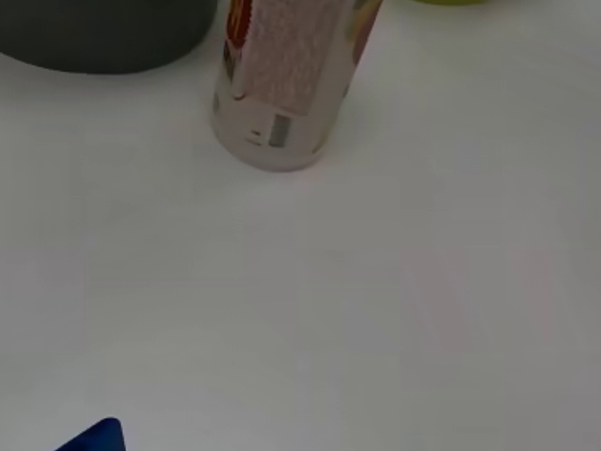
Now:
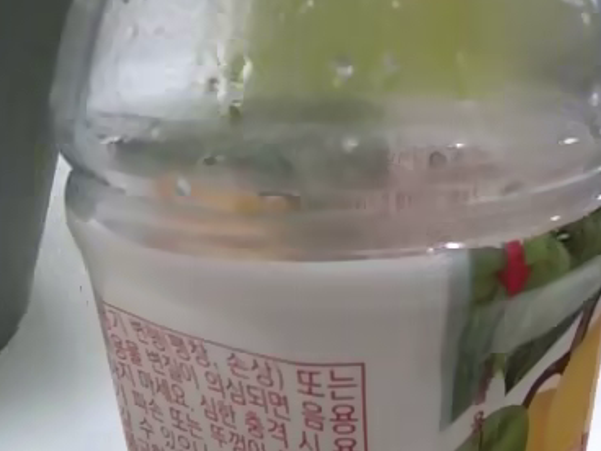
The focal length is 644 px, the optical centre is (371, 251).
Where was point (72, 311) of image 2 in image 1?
hidden
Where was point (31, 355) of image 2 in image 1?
hidden
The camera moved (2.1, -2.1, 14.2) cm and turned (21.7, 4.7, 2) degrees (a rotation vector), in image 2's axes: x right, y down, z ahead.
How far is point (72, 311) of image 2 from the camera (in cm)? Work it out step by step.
Same point in image 1: hidden, so can't triangulate
Estimated depth ≈ 29.6 cm
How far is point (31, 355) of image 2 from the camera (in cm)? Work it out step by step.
Same point in image 1: hidden, so can't triangulate
Estimated depth ≈ 27.0 cm
